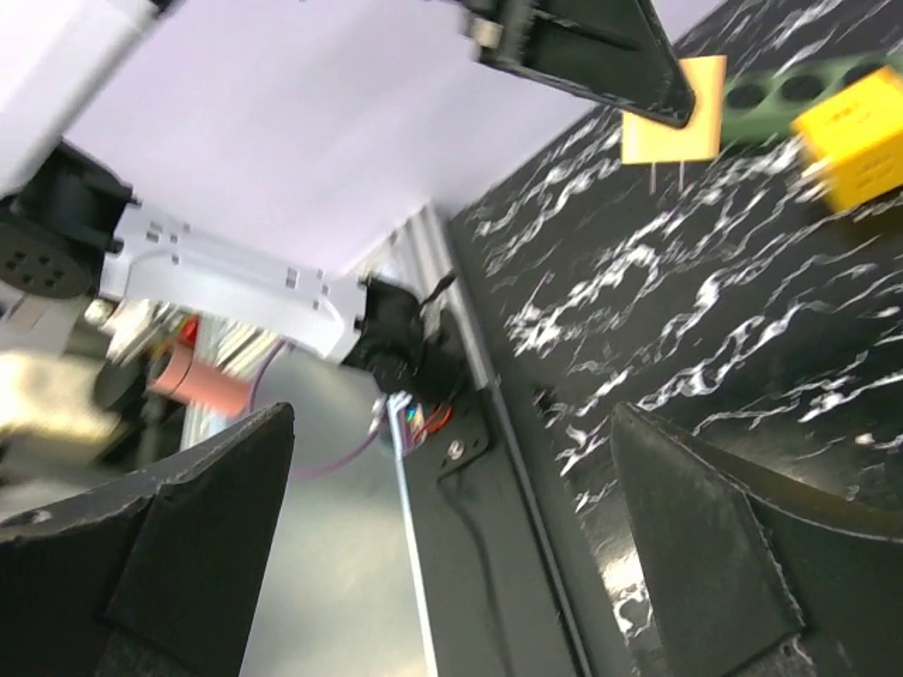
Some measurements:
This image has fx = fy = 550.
- The yellow cube adapter near 851,134: left or right of the hand?
= right
- Project the fingertip-to-yellow cube adapter near 851,134 vector onto the approach axis: how long is it, in inches? Leave out the unit.
= 10.6
